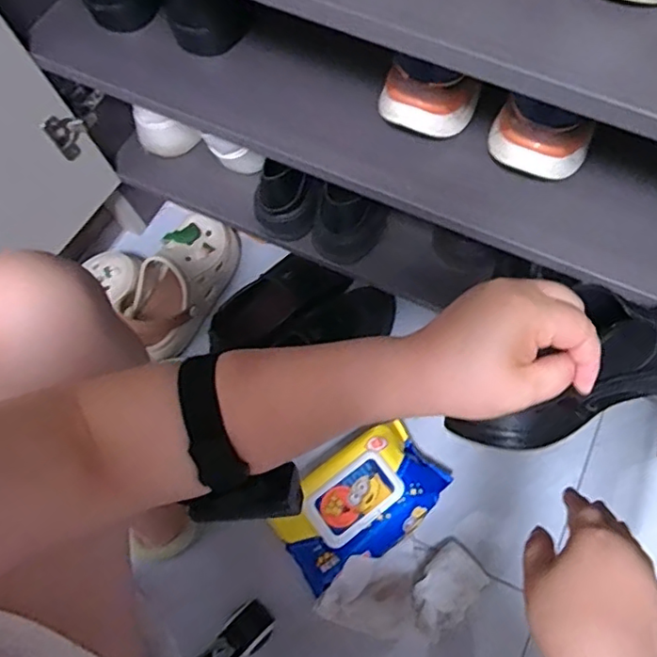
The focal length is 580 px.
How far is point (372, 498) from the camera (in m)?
0.699
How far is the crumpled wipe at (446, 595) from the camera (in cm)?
70.3
